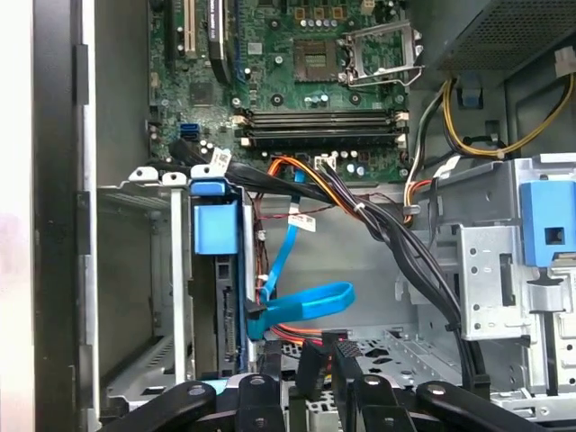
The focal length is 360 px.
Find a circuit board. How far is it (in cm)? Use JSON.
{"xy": [286, 56], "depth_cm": 34.1}
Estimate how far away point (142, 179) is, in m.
0.189
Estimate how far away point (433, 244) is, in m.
0.278
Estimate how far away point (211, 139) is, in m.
0.333
